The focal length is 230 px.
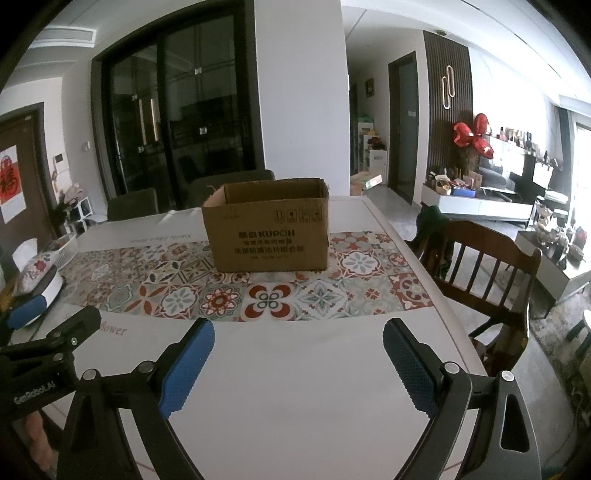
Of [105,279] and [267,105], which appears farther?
[267,105]

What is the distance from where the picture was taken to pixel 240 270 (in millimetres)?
448

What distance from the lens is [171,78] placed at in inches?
44.34

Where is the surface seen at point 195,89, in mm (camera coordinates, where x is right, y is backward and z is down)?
(-756, -1210, -1203)

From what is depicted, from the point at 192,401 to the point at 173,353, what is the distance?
0.741 feet

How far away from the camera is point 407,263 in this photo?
45.0cm

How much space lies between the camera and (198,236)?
2.030 ft

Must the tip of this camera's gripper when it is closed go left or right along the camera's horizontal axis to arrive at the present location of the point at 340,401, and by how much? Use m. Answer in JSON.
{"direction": "right", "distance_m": 0.047}

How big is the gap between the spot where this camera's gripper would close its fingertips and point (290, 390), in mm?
172

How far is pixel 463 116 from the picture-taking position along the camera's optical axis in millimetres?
1718

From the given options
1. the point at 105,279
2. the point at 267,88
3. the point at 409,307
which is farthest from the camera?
the point at 267,88

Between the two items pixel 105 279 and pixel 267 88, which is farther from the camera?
pixel 267 88

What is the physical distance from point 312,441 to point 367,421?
6.6cm

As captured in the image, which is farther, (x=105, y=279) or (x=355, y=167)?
(x=355, y=167)

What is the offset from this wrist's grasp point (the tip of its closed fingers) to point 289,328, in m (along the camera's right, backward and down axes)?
(-0.015, -0.200, 0.074)

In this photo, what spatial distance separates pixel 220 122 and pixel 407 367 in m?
1.741

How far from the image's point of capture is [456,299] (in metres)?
0.498

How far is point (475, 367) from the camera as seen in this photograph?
220 mm

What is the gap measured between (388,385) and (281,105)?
1531mm

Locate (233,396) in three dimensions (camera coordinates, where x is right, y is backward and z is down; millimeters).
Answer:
(-82, -234, 176)

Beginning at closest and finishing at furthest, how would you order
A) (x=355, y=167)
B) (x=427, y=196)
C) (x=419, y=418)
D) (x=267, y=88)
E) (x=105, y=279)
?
(x=419, y=418), (x=105, y=279), (x=267, y=88), (x=427, y=196), (x=355, y=167)

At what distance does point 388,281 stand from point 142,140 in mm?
2047

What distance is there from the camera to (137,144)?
1.412 metres

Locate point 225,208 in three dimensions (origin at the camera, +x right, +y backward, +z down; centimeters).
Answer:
(-12.6, -37.4, -7.9)

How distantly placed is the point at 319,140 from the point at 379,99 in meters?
2.699

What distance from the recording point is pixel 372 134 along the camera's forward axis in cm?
340.3

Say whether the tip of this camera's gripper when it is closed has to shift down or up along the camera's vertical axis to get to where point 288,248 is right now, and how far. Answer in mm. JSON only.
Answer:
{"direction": "up", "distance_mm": 48}
